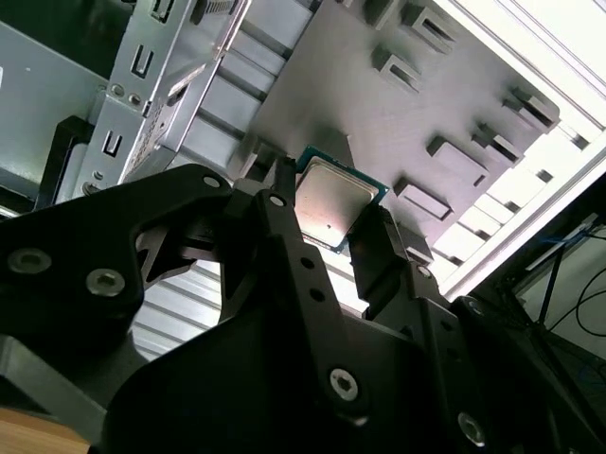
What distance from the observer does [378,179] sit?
34.8cm

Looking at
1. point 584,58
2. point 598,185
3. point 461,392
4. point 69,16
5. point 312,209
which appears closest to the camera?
point 461,392

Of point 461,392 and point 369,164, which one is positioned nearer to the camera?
point 461,392

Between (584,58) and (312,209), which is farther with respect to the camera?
(584,58)

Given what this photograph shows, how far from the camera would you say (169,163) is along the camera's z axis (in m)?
0.316

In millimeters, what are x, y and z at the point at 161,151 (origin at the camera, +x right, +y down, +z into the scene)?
(-119, -62, 316)

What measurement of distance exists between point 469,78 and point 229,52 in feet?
0.636

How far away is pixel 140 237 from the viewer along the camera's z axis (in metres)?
0.085

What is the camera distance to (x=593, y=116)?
12.75 inches

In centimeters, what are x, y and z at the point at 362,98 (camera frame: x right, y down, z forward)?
(5.0, -10.4, 30.9)

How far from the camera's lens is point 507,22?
11.16 inches

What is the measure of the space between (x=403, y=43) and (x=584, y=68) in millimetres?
153

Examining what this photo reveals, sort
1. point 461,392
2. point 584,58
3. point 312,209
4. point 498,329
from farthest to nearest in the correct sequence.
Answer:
point 584,58 → point 312,209 → point 498,329 → point 461,392

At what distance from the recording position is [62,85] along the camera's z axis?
158 mm

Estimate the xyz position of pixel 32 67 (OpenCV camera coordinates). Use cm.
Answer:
(-11.2, -6.5, 15.4)

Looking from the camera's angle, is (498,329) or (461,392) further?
(498,329)

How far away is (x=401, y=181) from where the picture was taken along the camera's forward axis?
1.145 ft

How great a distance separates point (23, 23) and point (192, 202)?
0.274 meters

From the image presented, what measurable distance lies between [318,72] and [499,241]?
25.8 cm

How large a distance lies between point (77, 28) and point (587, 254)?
1544mm

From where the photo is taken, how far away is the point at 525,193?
1.194 ft

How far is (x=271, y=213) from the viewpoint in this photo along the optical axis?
0.105 m

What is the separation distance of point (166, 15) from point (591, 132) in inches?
14.43
